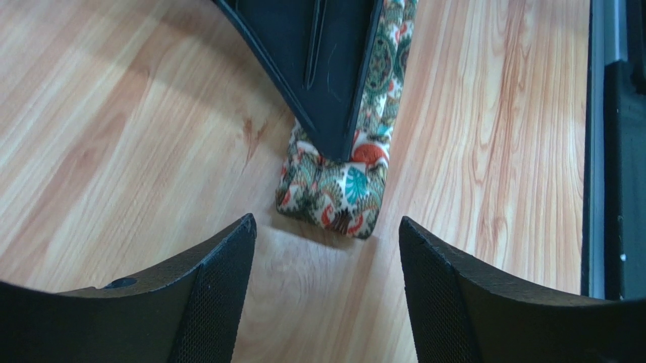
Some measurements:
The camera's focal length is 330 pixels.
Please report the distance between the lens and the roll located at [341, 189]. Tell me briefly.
I'd say 150 mm.

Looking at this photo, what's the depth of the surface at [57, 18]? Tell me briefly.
It's roughly 163 mm from the lens.

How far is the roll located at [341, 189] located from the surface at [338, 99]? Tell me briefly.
The distance is about 40 mm.

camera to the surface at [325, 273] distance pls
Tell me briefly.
Estimated at 156 mm.

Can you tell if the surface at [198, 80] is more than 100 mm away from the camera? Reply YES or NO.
YES

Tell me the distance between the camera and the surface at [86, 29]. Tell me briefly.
That's 164 mm.

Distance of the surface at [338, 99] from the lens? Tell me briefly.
I'd say 139 mm.

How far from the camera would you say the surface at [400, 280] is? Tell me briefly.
It's about 163 mm away.

